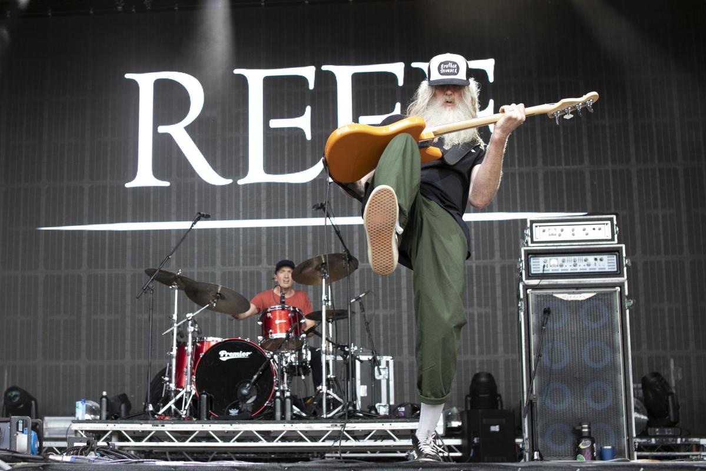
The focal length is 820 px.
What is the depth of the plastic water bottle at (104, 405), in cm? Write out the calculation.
Endpoints: (104, 391), (103, 420)
Physical size ≈ 21.2 cm
Apparent size = sqrt((104 - 103)^2 + (420 - 391)^2) = 29 px
Distance from the camera = focal length * physical size / apparent size = 820 * 21.2 / 29 = 599.4 cm
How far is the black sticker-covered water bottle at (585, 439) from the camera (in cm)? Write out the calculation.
Endpoints: (585, 422), (585, 460)
Physical size ≈ 21.3 cm
Apparent size = 460 - 422 = 38 px
Distance from the camera = focal length * physical size / apparent size = 820 * 21.3 / 38 = 459.6 cm
